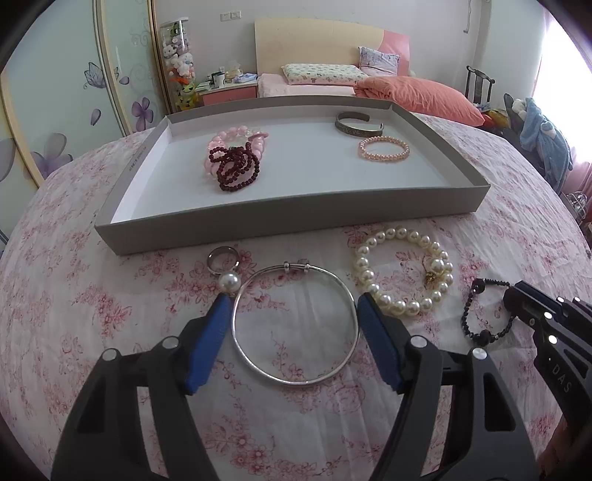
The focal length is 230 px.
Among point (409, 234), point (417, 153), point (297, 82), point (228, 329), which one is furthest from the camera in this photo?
point (297, 82)

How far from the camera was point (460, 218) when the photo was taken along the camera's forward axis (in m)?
0.167

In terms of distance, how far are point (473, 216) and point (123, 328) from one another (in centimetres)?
30.0

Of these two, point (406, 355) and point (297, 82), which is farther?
point (297, 82)

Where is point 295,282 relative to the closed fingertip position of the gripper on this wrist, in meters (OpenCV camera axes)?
(0.000, -0.011, 0.001)

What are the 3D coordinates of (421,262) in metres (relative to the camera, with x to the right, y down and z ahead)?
(0.087, 0.015, 0.139)

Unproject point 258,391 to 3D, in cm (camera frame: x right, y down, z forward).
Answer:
(-1.8, 7.4, 9.3)

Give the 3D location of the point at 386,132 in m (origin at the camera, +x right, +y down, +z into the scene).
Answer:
(0.120, -0.143, 0.258)

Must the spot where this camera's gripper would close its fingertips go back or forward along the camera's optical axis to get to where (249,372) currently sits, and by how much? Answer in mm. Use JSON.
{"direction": "back", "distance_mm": 31}

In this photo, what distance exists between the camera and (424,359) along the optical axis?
62 mm

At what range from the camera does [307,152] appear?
21.7 centimetres

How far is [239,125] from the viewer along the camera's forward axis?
25.8cm

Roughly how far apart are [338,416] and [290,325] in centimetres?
5.6

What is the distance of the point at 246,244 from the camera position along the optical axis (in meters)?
0.148

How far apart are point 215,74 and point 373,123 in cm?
190.9

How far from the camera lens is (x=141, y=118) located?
119.3cm

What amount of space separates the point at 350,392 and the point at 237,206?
115 mm

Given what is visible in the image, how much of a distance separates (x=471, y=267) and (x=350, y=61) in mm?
2208

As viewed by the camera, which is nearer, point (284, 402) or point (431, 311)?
point (284, 402)

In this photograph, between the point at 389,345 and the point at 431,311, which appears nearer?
the point at 389,345

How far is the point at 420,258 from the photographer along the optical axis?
0.462 feet

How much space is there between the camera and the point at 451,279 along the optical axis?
12.1 cm

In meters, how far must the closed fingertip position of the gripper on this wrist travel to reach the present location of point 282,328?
0.021

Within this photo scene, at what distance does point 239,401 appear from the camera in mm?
89

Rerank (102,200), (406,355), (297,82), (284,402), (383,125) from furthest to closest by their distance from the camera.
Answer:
(297,82) → (383,125) → (102,200) → (284,402) → (406,355)

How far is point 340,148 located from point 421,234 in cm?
12.4

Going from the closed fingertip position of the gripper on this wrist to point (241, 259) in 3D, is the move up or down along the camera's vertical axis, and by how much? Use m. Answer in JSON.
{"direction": "up", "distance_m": 0.023}
